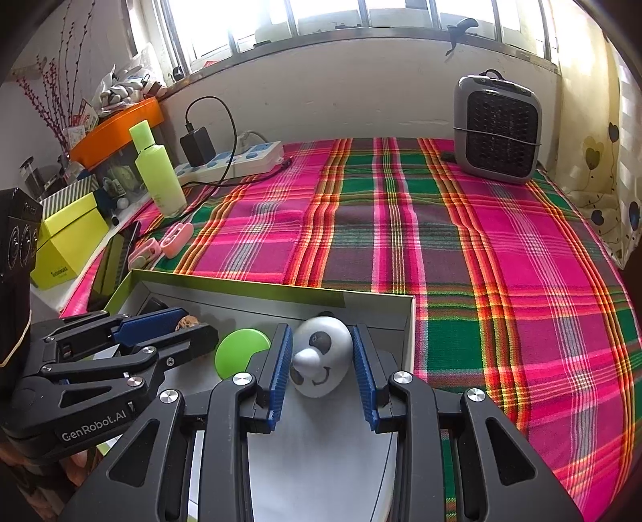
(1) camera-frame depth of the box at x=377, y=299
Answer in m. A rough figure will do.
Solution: 0.13 m
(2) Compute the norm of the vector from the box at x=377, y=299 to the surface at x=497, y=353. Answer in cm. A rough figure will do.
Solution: 9 cm
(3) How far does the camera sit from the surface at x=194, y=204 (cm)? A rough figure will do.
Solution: 33 cm
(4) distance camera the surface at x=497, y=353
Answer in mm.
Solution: 118 mm
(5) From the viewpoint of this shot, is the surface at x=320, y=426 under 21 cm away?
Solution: Yes
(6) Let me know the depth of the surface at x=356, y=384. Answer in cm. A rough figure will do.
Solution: 13 cm
